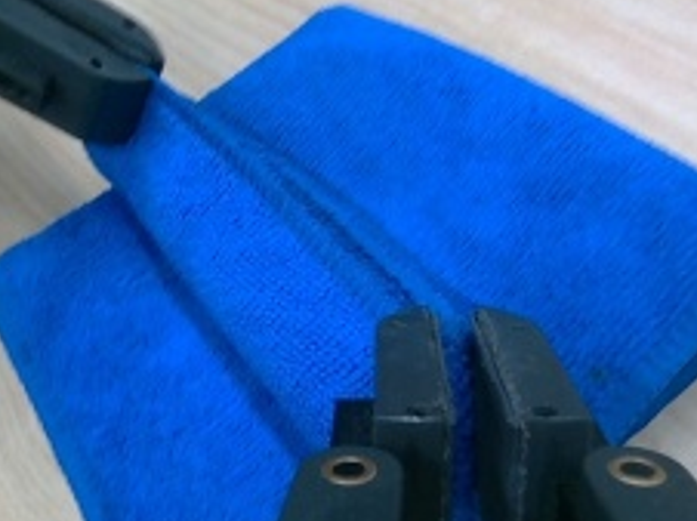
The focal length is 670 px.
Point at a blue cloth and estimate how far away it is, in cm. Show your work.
Pixel: (377, 180)
Endpoints: (41, 414), (652, 148)
Size in pixels = sqrt((652 - 41)^2 + (414 - 148)^2) = 666 px
Physical size ≈ 15.2 cm
Distance = focal length * physical size / size in pixels = 670 * 15.2 / 666 = 15.3 cm
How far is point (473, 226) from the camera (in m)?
0.151
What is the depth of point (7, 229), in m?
0.211
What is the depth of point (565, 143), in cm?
15.3
